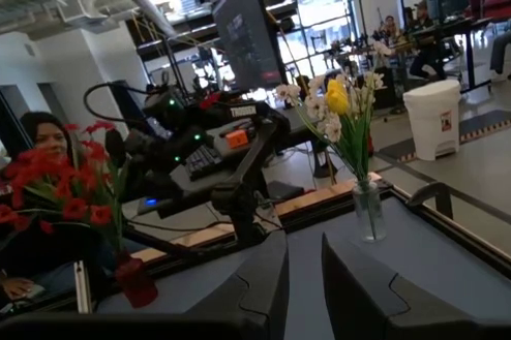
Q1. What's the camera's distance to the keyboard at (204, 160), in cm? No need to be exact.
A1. 125 centimetres

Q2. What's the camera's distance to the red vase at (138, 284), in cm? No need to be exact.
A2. 69 centimetres

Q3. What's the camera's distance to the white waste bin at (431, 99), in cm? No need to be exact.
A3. 279 centimetres

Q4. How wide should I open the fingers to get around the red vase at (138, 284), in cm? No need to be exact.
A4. 6 centimetres

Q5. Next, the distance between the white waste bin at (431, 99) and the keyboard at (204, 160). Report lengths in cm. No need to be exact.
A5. 229 centimetres

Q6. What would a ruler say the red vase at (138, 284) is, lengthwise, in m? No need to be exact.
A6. 0.12 metres

